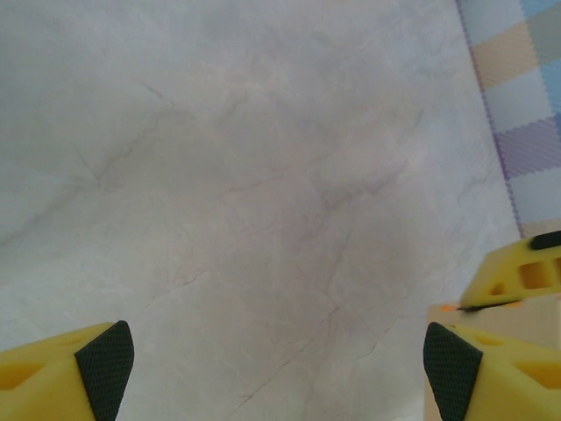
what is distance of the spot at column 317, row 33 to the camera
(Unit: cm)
Along the camera's viewing axis, the spot at column 317, row 33 is 32.6cm out.
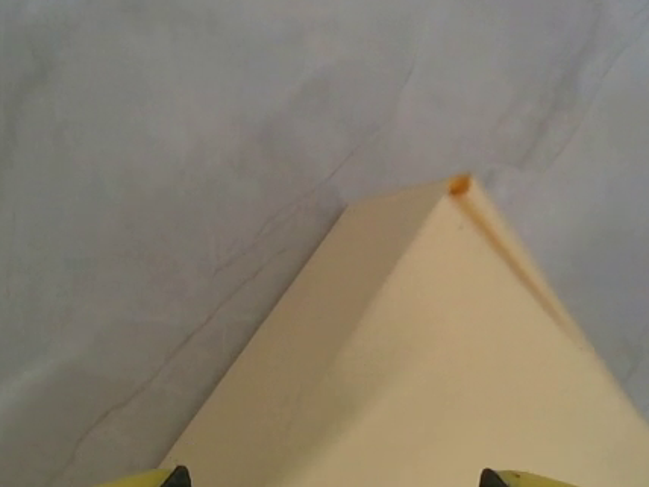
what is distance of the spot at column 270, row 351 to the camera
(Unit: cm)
Along the camera's viewing axis, the spot at column 270, row 351 is 13.3cm out.
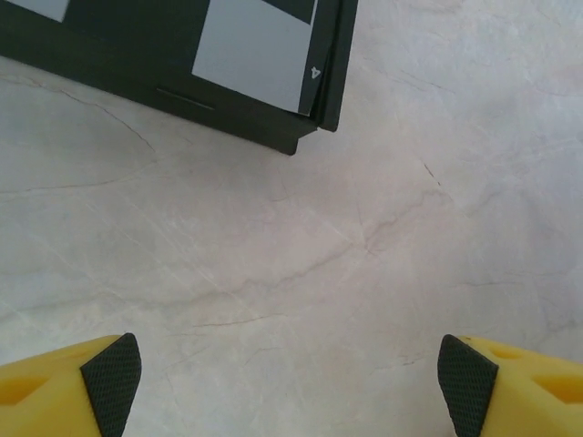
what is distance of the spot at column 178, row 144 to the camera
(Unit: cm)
Along the camera's viewing axis, the spot at column 178, row 144 is 15.9cm out.
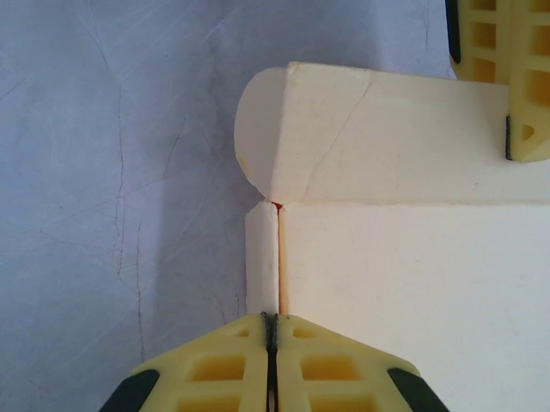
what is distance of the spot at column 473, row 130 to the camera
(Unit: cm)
Along the camera's viewing axis, the spot at column 473, row 130 is 10.4cm out.
